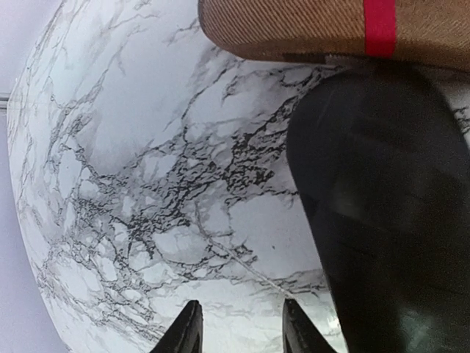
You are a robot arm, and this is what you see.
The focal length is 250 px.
Q1. Please give the horizontal and the vertical move that line up the jaws with the brown case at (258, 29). (in cm)
A1. Right 0.5 centimeters; up 10.3 centimeters

Q2. how far ahead of the gripper tips is the brown case along its axis
(in cm)
A2. 2.6 centimeters

